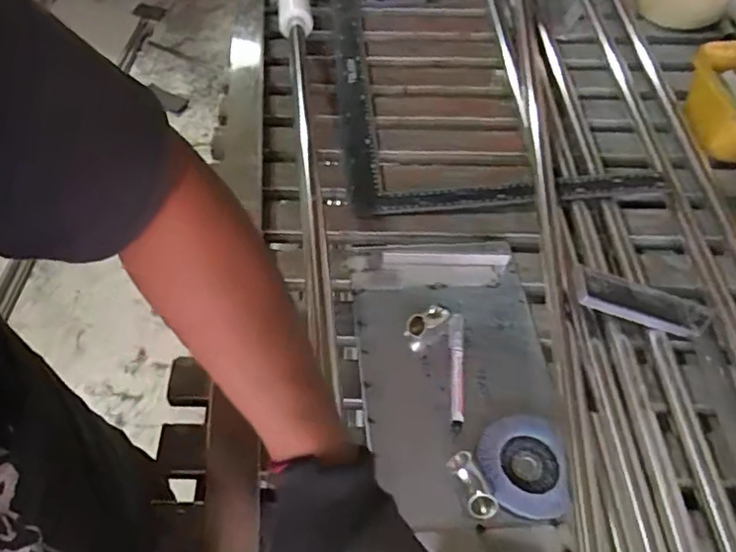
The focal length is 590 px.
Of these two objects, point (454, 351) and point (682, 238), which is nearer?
point (454, 351)

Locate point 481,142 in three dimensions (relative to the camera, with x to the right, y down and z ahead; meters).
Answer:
(0.160, -0.192, 0.861)

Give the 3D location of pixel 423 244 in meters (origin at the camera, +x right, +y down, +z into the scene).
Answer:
(0.068, -0.040, 0.754)

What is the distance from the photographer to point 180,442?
0.579 meters

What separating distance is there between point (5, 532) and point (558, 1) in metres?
1.108

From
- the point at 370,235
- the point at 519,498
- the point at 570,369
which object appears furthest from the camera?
the point at 370,235

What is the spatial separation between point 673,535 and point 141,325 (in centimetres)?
137.2

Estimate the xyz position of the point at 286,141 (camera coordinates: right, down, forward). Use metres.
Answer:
(-0.120, -0.195, 0.845)

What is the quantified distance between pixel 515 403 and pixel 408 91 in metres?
0.528

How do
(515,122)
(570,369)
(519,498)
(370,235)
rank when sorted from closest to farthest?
(519,498) < (570,369) < (370,235) < (515,122)

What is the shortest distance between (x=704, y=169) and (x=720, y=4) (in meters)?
0.308

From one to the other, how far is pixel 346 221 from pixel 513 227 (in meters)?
0.211

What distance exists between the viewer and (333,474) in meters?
0.342

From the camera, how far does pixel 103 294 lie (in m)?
1.593

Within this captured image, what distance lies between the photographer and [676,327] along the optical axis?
0.659 metres

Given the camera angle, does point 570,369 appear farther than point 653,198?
No

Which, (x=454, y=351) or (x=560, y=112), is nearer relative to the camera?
(x=454, y=351)

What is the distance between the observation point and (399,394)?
62.8cm

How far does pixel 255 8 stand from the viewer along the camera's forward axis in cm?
102.5

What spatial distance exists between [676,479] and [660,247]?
0.303 meters

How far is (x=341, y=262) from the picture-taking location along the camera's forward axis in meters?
0.715

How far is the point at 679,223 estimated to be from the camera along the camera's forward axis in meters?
0.775

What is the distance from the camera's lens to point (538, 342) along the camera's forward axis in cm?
68.2
